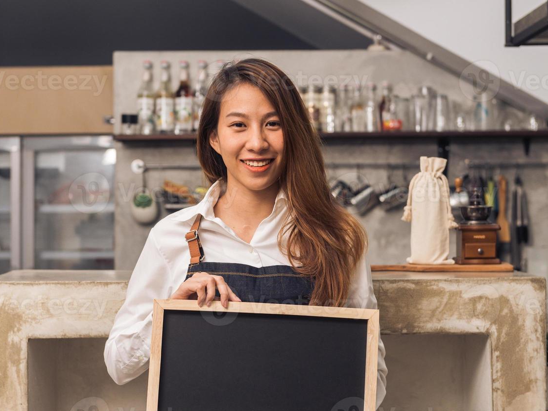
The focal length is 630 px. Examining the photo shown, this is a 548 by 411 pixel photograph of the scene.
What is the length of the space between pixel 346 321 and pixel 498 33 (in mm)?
2299

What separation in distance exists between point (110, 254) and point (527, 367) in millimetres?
3016

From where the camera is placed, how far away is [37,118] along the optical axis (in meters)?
3.92

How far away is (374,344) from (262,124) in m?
0.49

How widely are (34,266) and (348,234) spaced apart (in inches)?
127

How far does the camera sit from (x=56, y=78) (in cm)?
392

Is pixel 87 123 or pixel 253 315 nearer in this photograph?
pixel 253 315

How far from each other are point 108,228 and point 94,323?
105 inches

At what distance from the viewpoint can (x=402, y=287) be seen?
1.64m

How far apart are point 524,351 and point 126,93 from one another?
115 inches

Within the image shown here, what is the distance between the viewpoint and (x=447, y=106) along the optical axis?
152 inches

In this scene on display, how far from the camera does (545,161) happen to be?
3.94m

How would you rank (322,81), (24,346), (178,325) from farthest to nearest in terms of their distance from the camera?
(322,81) → (24,346) → (178,325)

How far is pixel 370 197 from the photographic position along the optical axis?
3890mm

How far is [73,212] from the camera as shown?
4.12 metres

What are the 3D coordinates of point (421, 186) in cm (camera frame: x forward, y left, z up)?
(188, -43, 5)

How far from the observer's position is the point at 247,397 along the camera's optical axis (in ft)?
4.12

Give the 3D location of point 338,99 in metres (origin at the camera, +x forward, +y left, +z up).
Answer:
(3.85, -0.39, 0.64)

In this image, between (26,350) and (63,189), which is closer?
(26,350)

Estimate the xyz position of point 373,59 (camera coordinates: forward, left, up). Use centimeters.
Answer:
(390, -61, 89)

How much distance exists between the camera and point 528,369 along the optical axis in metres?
1.64

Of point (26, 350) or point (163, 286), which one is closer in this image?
point (163, 286)

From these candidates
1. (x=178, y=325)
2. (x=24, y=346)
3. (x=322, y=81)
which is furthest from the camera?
(x=322, y=81)
